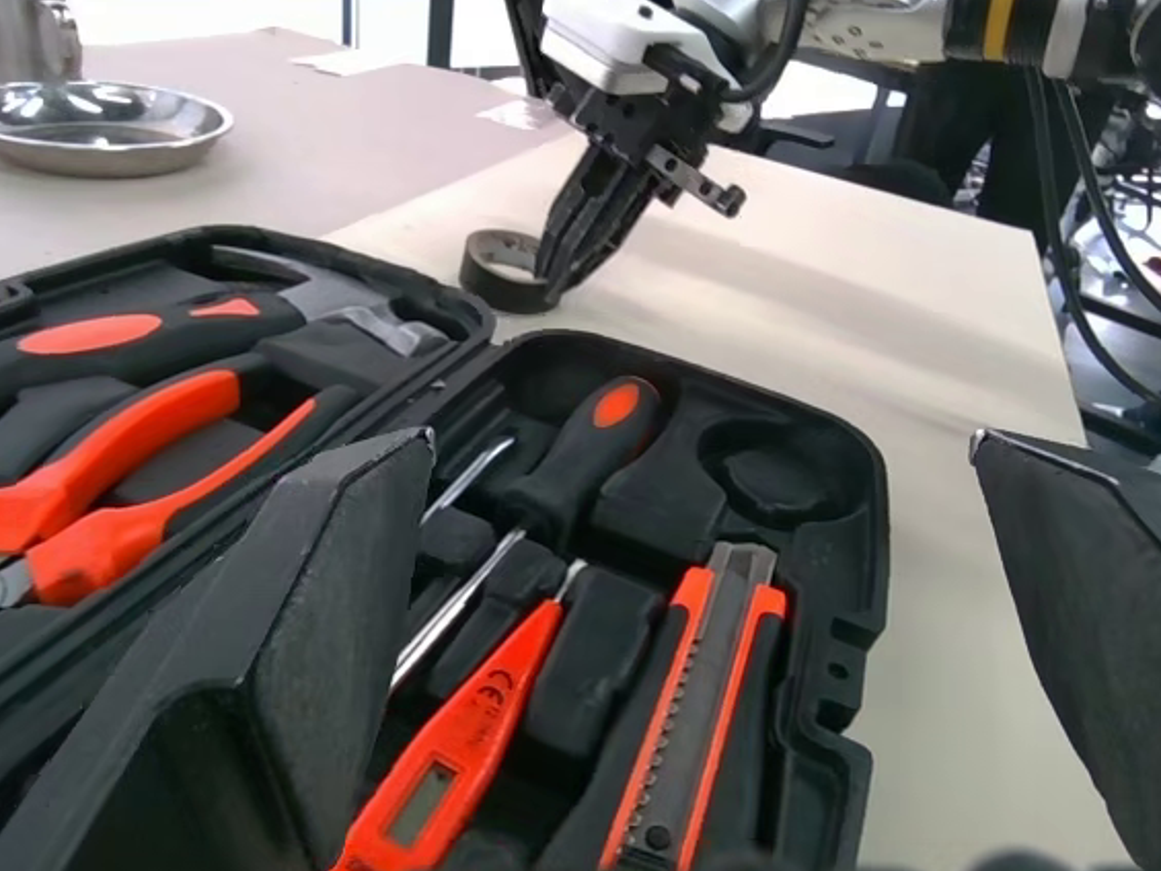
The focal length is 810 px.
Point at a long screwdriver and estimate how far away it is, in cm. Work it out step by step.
Position in the image: (420, 808)
Endpoints: (428, 723), (496, 768)
Size in the image = √((496 − 428)² + (768 − 723)²) = 82 px
Real size ≈ 1.7 cm
Distance = focal length × real size ÷ size in the image = 810 × 1.7 ÷ 82 = 16.8 cm
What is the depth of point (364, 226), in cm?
43.5
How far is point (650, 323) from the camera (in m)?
0.390
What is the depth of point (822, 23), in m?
0.319
